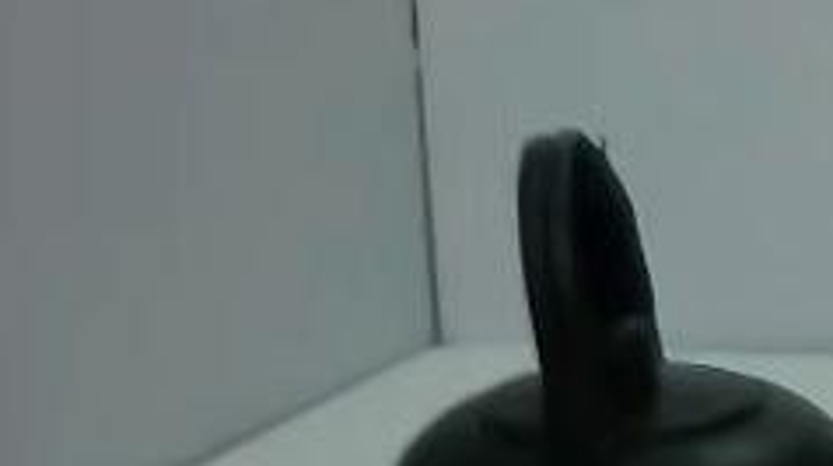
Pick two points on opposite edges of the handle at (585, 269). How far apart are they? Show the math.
Real size ≈ 7.8 cm
Opposite edges: (566, 130), (611, 446)
Apparent size = √((611 - 566)² + (446 - 130)²) = 319 px
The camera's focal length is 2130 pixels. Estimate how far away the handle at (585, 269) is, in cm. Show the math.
Depth = focal length · real size / apparent size = 2130 · 7.8 / 319 = 52.1 cm
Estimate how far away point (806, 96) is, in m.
0.91
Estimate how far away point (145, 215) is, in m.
0.80
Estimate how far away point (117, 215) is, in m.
0.78
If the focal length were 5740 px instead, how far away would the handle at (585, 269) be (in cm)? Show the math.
Depth = focal length · real size / apparent size = 5740 · 7.8 / 319 = 140.4 cm
